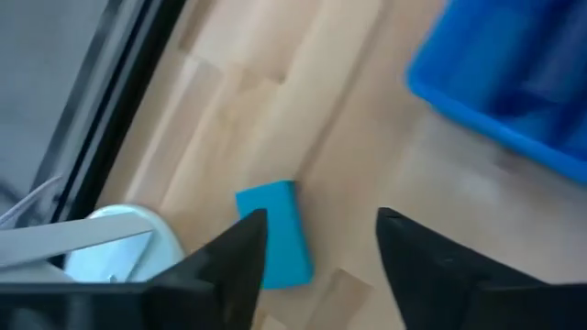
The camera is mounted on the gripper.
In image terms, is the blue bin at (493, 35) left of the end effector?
no

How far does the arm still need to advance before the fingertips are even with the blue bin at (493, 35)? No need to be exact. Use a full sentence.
The along-axis distance from the fingertips to the blue bin at (493, 35) works out to 8 centimetres.

